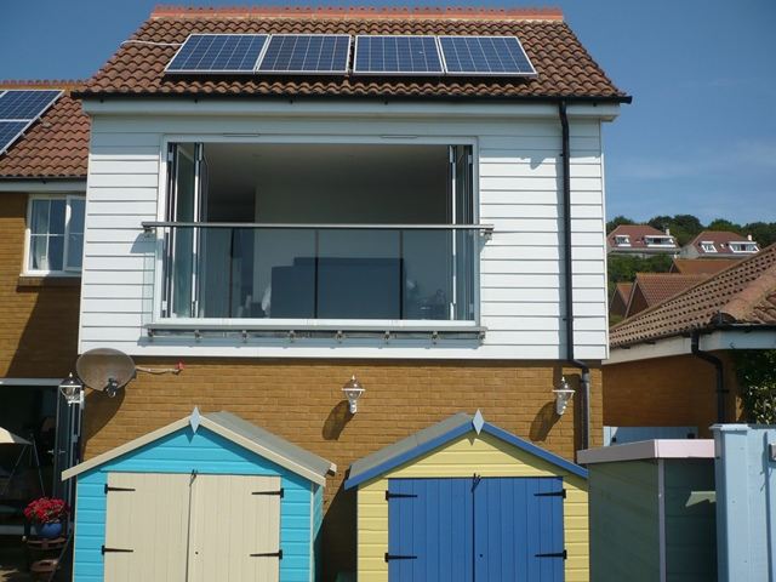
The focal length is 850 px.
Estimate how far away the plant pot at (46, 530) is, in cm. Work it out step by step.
Edge pixels: (34, 533), (62, 529)
True size ≈ 34.6 cm
Size in the image = √((62 - 34)² + (533 - 529)²) = 28 px
Distance = focal length × true size / size in the image = 850 × 34.6 / 28 = 1050.4 cm
